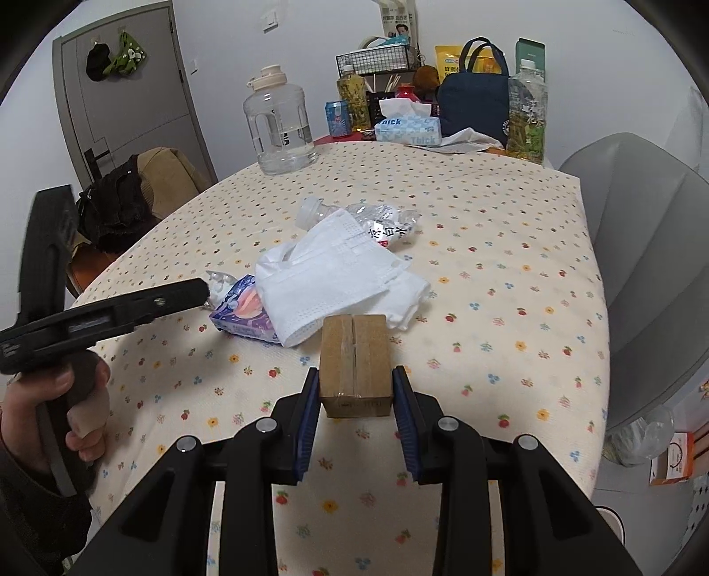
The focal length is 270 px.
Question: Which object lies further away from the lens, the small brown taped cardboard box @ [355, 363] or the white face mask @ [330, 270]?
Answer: The white face mask.

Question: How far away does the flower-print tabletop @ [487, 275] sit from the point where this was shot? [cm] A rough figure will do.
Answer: 20cm or so.

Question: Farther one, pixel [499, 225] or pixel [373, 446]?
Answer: Pixel [499, 225], by depth.

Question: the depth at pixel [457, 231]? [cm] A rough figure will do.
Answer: Roughly 25cm.

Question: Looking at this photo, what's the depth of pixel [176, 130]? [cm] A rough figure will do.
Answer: Approximately 119cm.

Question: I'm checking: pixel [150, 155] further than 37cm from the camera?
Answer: yes

